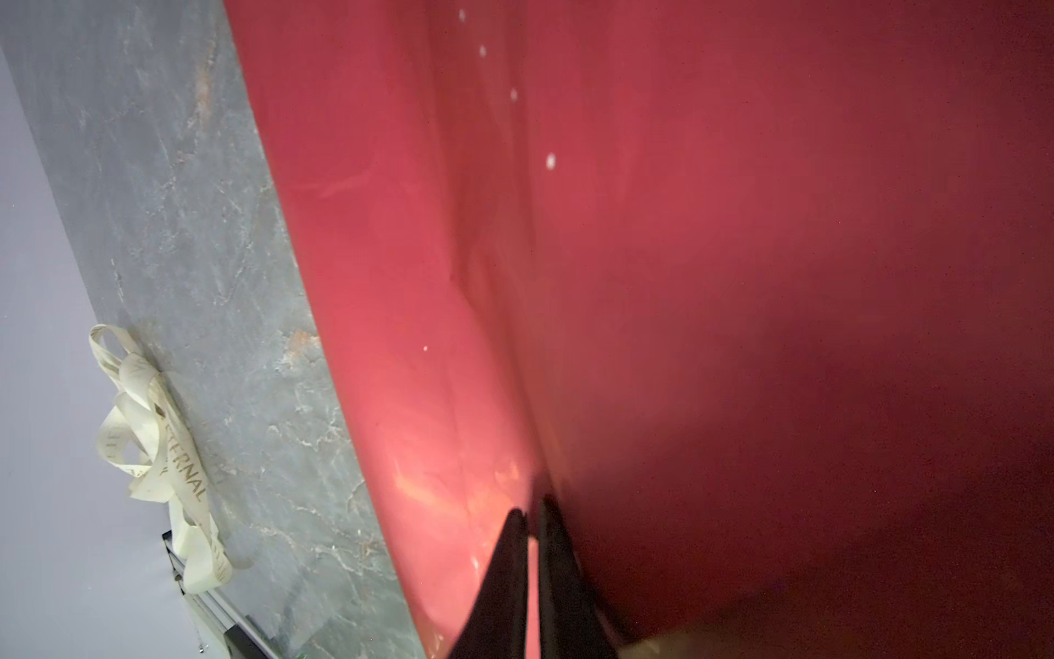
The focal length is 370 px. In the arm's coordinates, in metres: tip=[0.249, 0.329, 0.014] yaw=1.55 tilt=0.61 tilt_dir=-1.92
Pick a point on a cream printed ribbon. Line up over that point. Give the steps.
Cream printed ribbon: pixel (144, 422)
Where the gripper would land: (534, 519)
Gap right in the image ≈ -0.383 m
Gap up in the image ≈ -0.091 m, after correcting for the viewing angle (in raw pixels, the point is above the landing spot)
Image right, in the arm's axes = (cos(yaw), sin(yaw)) = (cos(1.55), sin(1.55)) = (0.021, 1.000)
Image up, in the arm's axes = (-sin(yaw), cos(yaw)) = (-1.000, 0.021)
Move = gap right · image right + gap up · image up = -0.383 · (0.021, 1.000) + (-0.091) · (-1.000, 0.021) = (0.083, -0.385) m
Goal = tip + move = (0.249, 0.329) + (0.083, -0.385) = (0.332, -0.056) m
Distance to move = √(0.083² + (-0.385)²) = 0.394 m
Lined up before the move (within 0.02 m)? 0.394 ≥ 0.02, so no
